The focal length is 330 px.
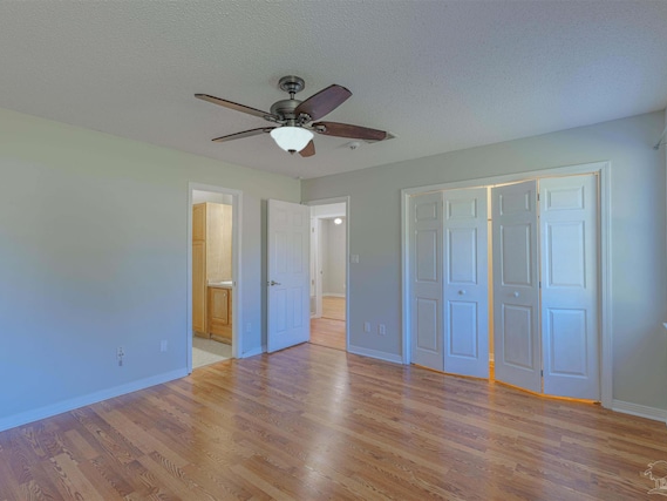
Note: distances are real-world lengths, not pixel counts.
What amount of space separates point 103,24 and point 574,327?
3970 mm

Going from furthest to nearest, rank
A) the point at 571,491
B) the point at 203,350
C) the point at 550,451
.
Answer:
1. the point at 203,350
2. the point at 550,451
3. the point at 571,491

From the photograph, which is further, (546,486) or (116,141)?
(116,141)

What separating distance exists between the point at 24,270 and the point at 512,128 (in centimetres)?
426

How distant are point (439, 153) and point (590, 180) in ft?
4.70

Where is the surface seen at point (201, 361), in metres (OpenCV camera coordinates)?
(-1.63, 1.37, 4.12)

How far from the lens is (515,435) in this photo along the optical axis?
242 cm

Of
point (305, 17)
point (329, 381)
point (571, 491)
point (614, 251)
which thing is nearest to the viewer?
point (305, 17)

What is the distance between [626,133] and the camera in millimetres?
2758

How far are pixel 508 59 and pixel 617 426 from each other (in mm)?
2775

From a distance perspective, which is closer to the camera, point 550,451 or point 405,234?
point 550,451

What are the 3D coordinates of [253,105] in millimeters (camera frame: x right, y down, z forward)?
(-582, -1062, 2445)

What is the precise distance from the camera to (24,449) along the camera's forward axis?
90.6 inches

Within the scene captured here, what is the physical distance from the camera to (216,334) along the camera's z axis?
16.9 ft

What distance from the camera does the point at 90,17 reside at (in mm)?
1572

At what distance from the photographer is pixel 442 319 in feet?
12.3

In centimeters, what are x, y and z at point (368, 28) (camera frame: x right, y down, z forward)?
(17, -110, 166)

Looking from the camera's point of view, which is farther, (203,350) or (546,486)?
(203,350)

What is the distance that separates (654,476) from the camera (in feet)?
6.43

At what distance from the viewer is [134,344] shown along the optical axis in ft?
10.9

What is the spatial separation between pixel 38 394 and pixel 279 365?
217cm

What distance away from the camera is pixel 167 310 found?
356cm

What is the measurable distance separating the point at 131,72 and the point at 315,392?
9.54 ft
